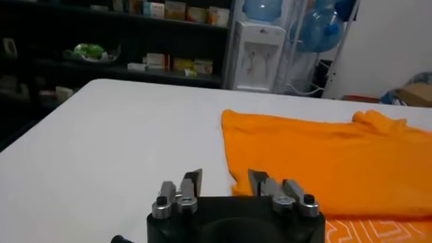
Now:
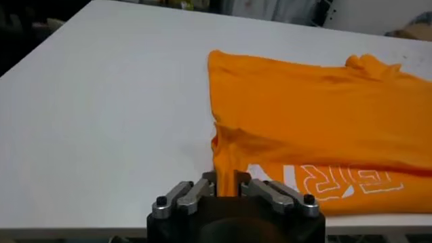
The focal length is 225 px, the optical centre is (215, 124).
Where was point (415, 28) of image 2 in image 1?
[414, 87]
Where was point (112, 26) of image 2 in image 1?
[108, 109]
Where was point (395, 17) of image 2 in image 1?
[393, 78]
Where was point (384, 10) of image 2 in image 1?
[381, 71]
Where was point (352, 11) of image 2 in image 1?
[351, 73]
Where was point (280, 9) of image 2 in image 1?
[281, 74]
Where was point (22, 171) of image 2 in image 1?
out of view
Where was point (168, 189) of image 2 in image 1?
out of view
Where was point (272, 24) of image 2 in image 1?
[284, 98]
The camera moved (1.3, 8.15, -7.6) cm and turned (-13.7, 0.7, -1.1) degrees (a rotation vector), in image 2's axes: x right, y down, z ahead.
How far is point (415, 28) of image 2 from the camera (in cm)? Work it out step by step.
In image 1: (414, 87)
Lens distortion: small
Corrected for the turn = (414, 87) rotated by (13.7, -0.7, 1.1) degrees = (424, 33)
Disparity in x = 424 - 415 = 9 px, too small to triangulate
Estimated depth: about 188.9 cm
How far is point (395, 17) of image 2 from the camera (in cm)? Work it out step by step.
In image 1: (393, 78)
Lens distortion: small
Corrected for the turn = (393, 78) rotated by (13.7, -0.7, 1.1) degrees = (404, 22)
Disparity in x = 404 - 395 = 9 px, too small to triangulate
Estimated depth: about 193.9 cm
